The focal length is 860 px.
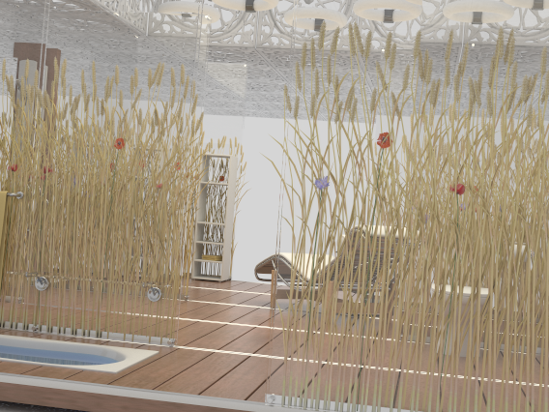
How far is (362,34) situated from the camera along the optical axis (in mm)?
3766

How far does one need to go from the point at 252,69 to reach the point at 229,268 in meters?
3.04

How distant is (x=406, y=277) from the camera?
12.2ft

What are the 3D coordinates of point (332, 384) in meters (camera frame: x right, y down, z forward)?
(0.25, 0.78, 3.76)

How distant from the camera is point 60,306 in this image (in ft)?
17.5

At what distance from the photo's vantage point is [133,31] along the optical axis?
527cm

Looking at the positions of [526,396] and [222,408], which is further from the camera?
[222,408]

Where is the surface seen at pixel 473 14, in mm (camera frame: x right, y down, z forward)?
(859, -830, 3684)

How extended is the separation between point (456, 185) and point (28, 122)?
2.91 metres

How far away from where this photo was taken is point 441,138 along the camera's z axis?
370 centimetres

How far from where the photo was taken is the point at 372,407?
373 cm

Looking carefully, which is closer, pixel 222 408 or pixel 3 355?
pixel 222 408

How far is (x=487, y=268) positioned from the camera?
365 cm

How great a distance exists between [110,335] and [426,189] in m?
2.43

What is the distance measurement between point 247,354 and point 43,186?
1.65 metres

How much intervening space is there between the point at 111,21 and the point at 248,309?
3.09 metres

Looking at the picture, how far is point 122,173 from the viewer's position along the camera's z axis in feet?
17.3

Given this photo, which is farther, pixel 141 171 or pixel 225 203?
pixel 225 203

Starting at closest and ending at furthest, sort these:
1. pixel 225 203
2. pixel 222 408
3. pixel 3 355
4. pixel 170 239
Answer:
pixel 222 408 → pixel 3 355 → pixel 170 239 → pixel 225 203

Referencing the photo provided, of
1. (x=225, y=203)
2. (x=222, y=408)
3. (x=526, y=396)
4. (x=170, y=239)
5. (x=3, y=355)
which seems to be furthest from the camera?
(x=225, y=203)

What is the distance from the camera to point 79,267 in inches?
209

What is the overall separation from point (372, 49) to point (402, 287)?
1.05 m

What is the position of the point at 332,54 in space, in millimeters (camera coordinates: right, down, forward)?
(259, -672, 3787)
